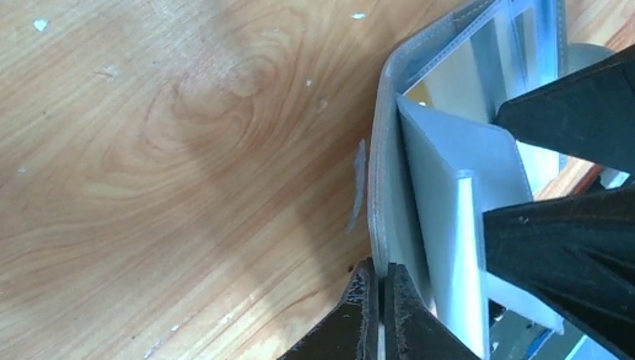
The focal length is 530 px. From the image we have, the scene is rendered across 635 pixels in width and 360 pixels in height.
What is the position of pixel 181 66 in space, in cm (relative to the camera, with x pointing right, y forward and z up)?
(-3.2, 13.5, 2.7)

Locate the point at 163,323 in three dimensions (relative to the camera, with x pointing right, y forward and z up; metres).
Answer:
(-0.044, 0.158, -0.042)

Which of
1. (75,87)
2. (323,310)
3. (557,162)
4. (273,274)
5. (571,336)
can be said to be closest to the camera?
(75,87)

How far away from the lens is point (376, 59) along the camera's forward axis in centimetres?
16.9

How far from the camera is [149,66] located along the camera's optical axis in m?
0.131

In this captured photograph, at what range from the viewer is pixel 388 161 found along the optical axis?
152mm

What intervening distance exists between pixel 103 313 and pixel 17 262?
1.03 inches

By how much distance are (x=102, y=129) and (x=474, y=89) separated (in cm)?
12.4

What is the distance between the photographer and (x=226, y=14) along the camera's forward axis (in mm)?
137

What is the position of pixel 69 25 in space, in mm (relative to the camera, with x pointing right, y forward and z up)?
(-51, 119, 32)

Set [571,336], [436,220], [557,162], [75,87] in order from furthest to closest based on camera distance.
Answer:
[571,336] → [557,162] → [436,220] → [75,87]

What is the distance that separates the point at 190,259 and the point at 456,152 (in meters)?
0.081

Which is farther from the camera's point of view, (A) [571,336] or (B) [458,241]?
(A) [571,336]

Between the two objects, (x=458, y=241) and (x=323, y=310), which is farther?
(x=323, y=310)

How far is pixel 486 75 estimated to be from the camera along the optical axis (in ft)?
0.629

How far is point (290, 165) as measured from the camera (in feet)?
0.539

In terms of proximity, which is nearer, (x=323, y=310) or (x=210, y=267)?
(x=210, y=267)

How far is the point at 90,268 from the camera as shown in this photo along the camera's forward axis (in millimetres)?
140

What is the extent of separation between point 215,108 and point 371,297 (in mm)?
66

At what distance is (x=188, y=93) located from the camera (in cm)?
13.9

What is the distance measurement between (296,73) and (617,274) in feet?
0.335

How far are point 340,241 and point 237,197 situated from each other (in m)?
0.047

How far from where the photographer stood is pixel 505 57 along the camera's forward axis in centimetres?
19.5
